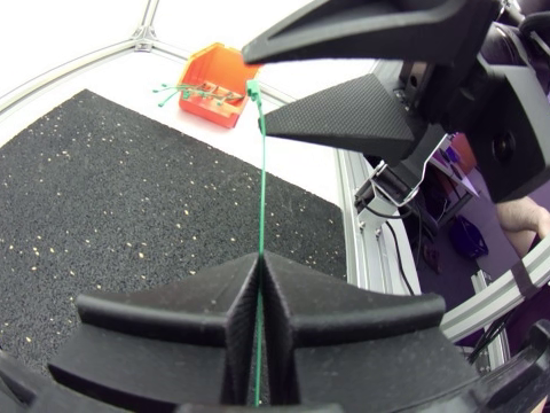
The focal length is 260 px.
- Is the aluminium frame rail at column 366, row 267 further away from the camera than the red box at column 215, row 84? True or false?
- False
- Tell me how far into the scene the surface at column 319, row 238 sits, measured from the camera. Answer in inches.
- It's 16.7in away.
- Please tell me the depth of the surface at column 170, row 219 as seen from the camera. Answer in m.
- It's roughly 0.317m from the lens.
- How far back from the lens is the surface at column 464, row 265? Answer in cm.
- About 215.6cm from the camera.
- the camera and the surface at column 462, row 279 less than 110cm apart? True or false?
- False
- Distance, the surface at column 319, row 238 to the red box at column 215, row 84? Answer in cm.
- approx 48.8cm
